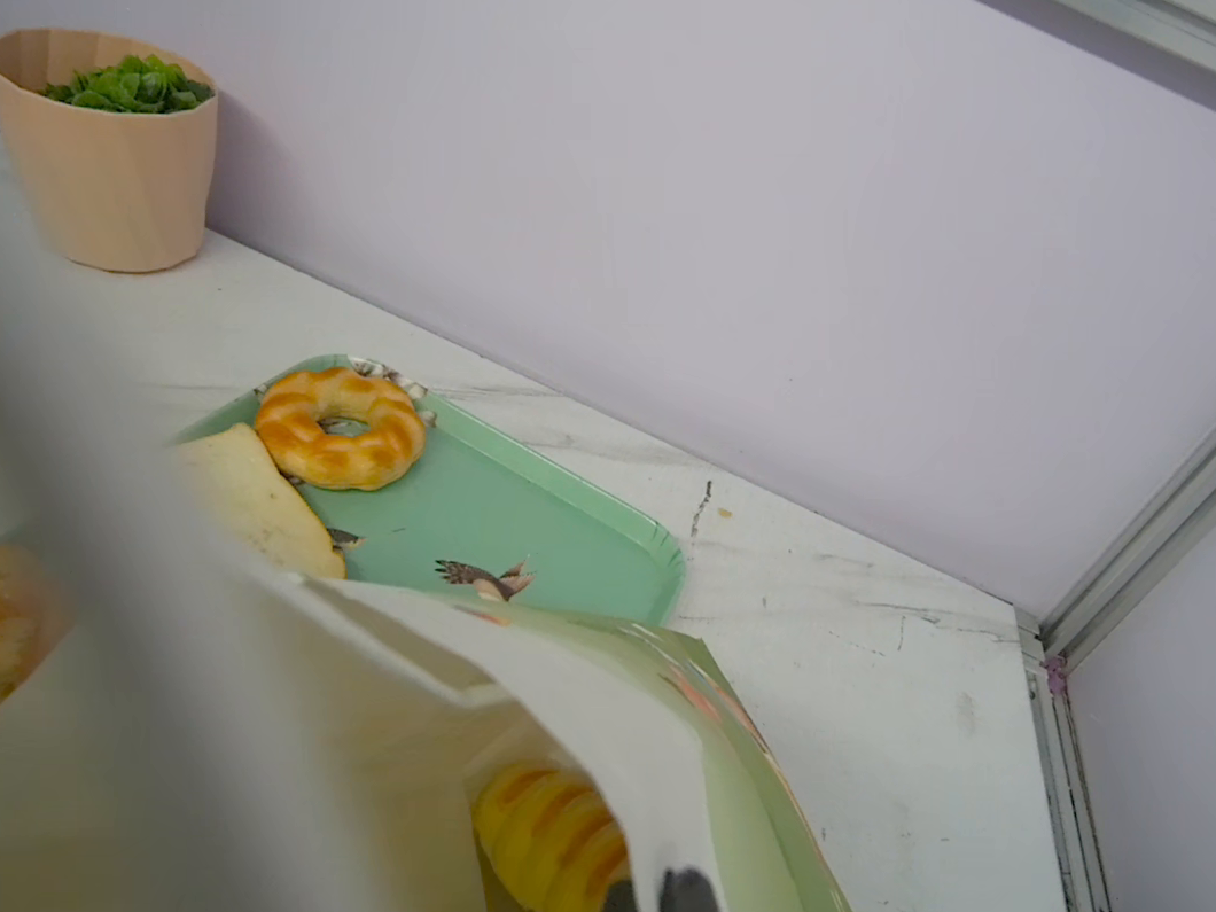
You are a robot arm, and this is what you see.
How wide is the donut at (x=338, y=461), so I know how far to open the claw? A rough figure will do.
~102 mm.

